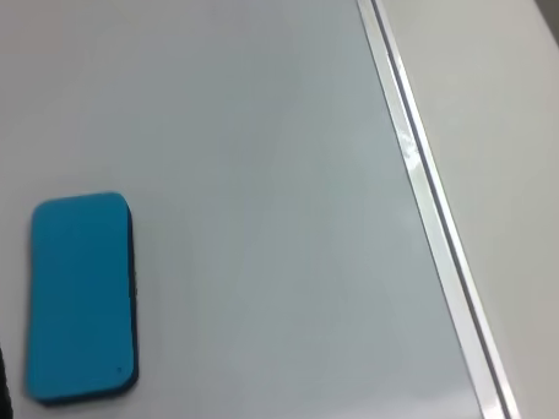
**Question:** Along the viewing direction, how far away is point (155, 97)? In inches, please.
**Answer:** 21.0in.

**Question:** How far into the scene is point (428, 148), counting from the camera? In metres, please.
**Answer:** 0.483m.

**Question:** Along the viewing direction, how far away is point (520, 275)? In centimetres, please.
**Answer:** 42.7cm.

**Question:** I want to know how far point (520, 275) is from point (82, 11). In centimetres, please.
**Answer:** 39.0cm.

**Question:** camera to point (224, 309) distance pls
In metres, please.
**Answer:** 0.435m.

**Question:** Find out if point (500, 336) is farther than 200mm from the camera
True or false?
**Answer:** True.

